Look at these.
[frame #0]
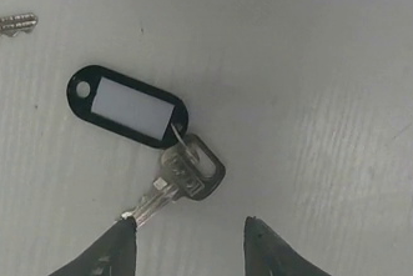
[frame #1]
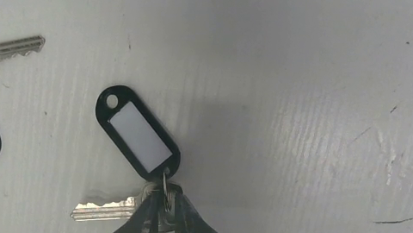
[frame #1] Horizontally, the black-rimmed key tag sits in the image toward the left.
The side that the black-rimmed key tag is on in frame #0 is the left.
